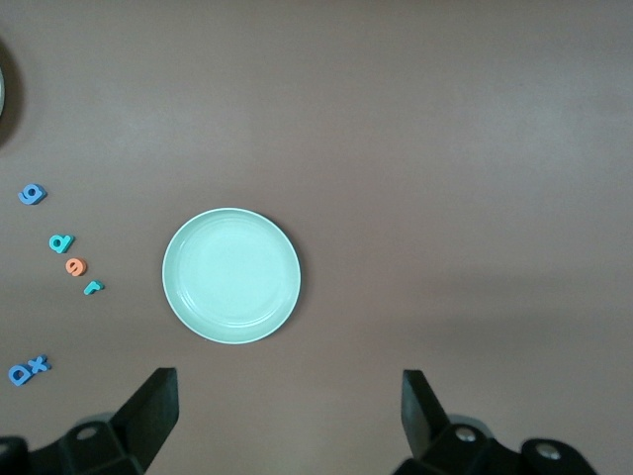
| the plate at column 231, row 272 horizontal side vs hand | left |
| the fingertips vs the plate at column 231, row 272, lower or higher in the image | lower |
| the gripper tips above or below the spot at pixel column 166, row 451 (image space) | above |
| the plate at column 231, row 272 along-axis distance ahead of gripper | 40.0 cm |
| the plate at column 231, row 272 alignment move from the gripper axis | left 11.4 cm, down 3.6 cm |
